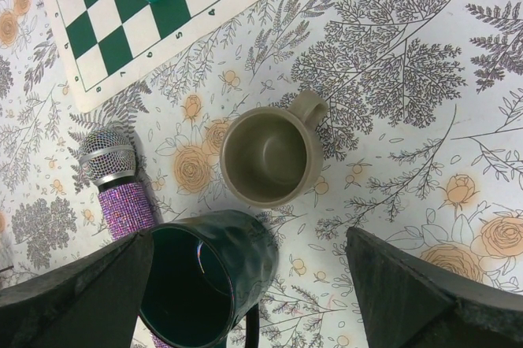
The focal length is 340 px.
If someone accidentally deleted half the image and the purple cylinder at (x=119, y=193) survived, which half went, right or left?
Right
If a tool must reach the mug from the side facing the purple cylinder at (x=119, y=193), is that right or left, from the camera's view?
Left
From the camera's view, which side of the mug, left or right, is farther from the gripper?
Left
